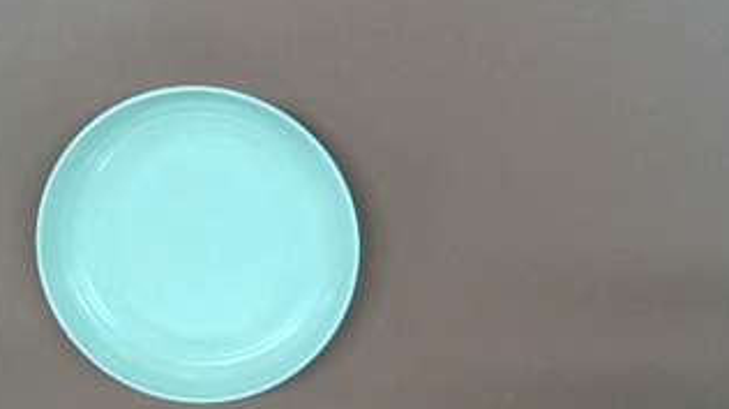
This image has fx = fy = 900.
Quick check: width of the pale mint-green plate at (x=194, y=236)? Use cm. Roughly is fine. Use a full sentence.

For the pale mint-green plate at (x=194, y=236), the width is 20 centimetres.

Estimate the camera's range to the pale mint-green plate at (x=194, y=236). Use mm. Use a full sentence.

The camera is separated from the pale mint-green plate at (x=194, y=236) by 566 millimetres.

